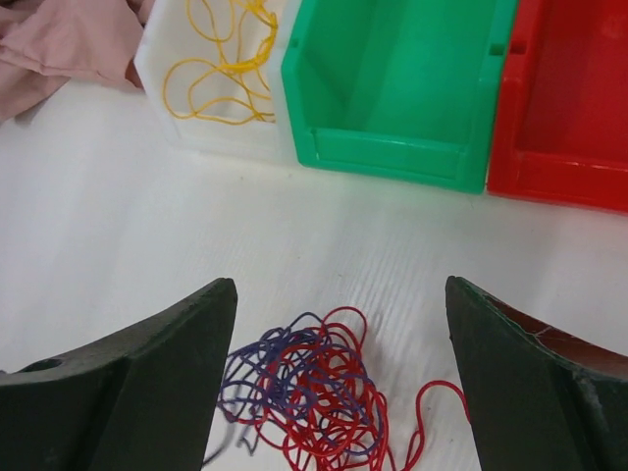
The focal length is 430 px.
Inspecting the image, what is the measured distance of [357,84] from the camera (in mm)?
308

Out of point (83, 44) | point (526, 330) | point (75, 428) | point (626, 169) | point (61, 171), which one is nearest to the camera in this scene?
point (75, 428)

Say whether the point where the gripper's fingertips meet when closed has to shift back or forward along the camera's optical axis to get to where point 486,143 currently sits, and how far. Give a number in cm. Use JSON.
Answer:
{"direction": "forward", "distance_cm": 6.3}

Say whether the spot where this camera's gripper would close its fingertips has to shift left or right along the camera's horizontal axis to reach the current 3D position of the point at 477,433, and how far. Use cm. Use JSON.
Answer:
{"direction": "right", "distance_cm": 3.5}

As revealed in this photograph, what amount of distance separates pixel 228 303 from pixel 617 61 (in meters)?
0.26

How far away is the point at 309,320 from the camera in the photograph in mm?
290

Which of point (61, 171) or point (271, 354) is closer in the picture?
point (271, 354)

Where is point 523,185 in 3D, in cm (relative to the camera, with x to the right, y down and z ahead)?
(11.1, -2.6, 21.7)

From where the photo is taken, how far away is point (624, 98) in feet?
0.77

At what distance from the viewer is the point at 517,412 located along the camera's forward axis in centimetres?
8.4

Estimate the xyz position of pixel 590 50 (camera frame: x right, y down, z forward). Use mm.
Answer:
(170, -114, 248)

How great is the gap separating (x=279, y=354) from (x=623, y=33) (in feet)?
0.94

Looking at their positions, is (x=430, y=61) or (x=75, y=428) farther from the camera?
(x=430, y=61)

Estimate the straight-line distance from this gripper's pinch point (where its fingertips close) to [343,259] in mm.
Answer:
140

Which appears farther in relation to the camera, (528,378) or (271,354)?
(271,354)

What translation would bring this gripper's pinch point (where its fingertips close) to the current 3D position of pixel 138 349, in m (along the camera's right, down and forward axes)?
(-0.043, 0.005, -0.063)

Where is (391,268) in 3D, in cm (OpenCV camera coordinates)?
(5.1, 2.1, 27.4)

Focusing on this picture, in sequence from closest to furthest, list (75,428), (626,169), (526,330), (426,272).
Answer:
(75,428)
(526,330)
(626,169)
(426,272)

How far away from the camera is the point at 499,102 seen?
196 millimetres

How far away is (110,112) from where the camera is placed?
16.53 inches

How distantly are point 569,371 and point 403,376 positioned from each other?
0.663ft

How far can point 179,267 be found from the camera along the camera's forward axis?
0.35m

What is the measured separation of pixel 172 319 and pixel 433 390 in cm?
19.2

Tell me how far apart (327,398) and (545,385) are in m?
0.20

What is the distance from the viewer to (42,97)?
46.2 cm

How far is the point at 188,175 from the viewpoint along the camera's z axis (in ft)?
1.19

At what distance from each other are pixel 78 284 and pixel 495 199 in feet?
1.17
